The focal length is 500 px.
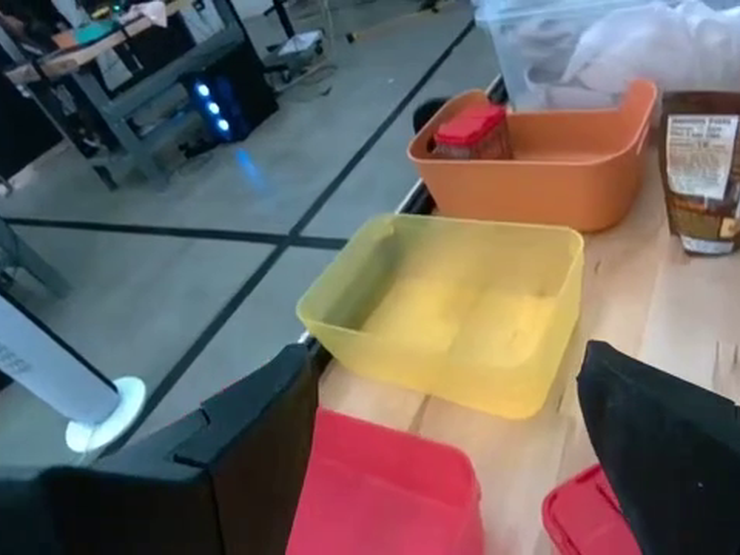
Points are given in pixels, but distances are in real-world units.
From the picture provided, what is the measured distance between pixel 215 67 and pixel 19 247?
1.640 meters

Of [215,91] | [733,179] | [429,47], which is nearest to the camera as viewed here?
[733,179]

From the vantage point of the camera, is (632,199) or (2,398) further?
(2,398)

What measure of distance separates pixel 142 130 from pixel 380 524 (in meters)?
3.929

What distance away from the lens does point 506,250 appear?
15.26 inches

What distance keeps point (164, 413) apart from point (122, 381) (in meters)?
0.291

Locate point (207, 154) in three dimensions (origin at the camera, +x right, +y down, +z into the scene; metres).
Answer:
(-1.149, -0.870, 3.623)

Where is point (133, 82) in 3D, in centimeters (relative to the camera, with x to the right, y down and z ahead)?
(-163.8, -135.5, 356.5)

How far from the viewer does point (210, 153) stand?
3627 millimetres

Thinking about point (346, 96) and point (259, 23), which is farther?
point (259, 23)

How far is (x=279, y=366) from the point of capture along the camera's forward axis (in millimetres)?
92

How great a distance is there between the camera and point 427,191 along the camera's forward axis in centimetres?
53.4

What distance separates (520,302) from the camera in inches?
15.71

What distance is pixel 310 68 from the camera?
4353 mm

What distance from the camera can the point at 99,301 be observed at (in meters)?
2.538

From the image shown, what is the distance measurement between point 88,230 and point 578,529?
3.664 metres

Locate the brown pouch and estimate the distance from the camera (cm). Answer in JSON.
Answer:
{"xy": [716, 171], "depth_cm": 33.3}

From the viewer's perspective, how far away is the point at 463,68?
3.263 metres
